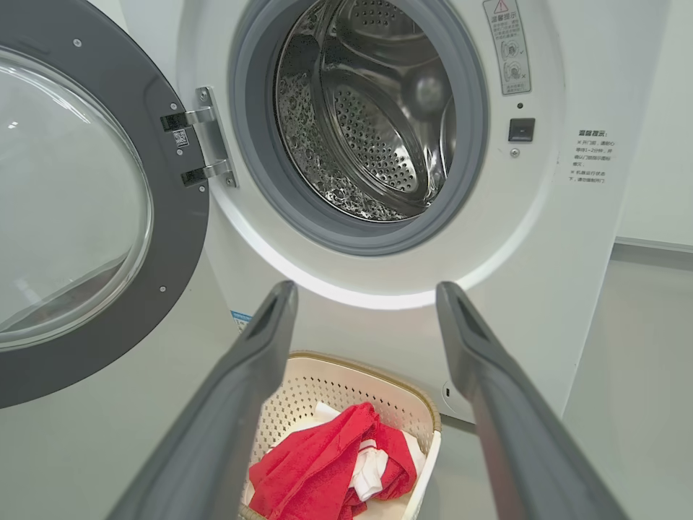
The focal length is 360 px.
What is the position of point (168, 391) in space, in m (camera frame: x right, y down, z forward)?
(-0.370, 0.271, 0.712)

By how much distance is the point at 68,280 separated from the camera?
36.3cm

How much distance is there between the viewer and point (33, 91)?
0.328m

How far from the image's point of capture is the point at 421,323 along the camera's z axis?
1.550 feet

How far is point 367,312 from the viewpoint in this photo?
50.4cm

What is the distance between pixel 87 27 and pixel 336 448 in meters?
0.544

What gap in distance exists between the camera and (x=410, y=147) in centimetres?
73.8

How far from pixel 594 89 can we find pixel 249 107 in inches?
14.95

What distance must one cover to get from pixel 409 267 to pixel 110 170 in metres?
0.354

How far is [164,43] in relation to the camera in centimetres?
41.8

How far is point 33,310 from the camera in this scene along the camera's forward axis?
34.6 cm

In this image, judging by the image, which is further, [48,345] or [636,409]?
[636,409]

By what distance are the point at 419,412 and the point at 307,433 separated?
0.159 m

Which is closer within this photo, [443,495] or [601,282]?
[601,282]

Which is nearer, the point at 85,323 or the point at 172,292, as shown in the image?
the point at 85,323

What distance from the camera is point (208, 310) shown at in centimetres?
94.6

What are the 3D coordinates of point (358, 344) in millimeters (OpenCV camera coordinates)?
(18, 132, 547)
